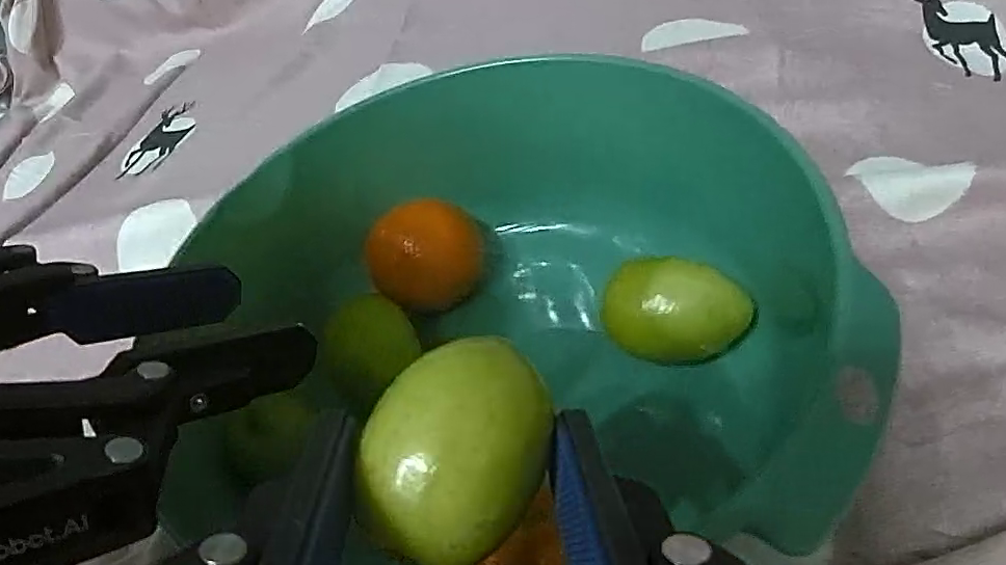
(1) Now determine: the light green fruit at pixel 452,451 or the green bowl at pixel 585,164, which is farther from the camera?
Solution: green bowl
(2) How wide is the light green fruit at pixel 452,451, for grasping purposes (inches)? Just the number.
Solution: 1.3
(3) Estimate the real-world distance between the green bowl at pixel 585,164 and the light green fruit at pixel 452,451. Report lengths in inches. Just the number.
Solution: 6.5
